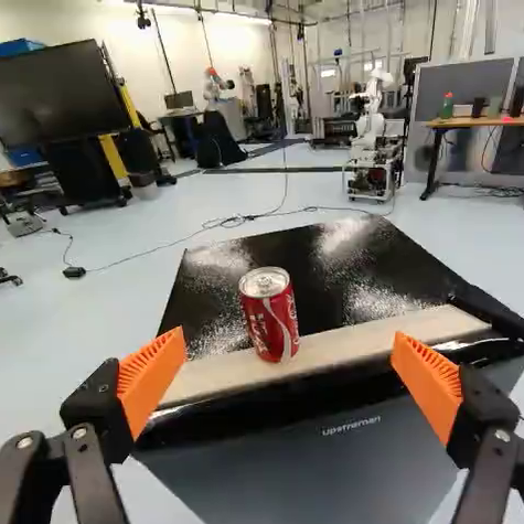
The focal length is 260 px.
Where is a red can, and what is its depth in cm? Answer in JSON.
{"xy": [270, 313], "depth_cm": 27.1}
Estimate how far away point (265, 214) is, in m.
2.93
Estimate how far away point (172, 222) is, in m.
3.06
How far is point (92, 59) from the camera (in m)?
2.55
